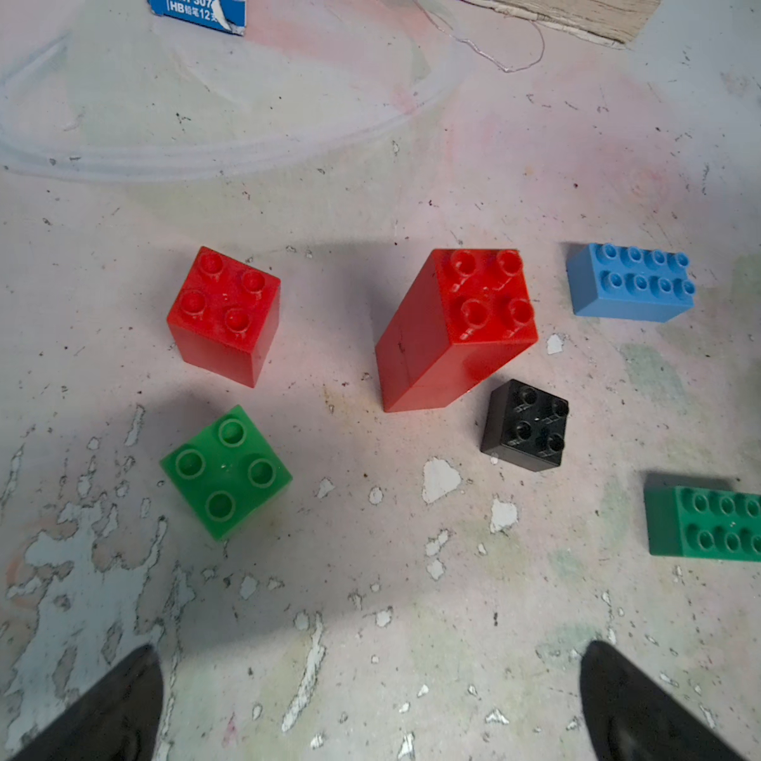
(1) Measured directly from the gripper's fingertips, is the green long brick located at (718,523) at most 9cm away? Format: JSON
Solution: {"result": false}
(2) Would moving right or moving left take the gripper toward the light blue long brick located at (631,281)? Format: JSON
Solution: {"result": "right"}
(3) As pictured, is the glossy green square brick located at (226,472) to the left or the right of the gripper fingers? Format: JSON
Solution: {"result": "left"}
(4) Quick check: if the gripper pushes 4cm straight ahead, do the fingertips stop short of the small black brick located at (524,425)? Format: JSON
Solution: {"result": true}
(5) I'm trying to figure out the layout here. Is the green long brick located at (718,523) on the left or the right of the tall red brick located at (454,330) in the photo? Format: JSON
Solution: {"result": "right"}
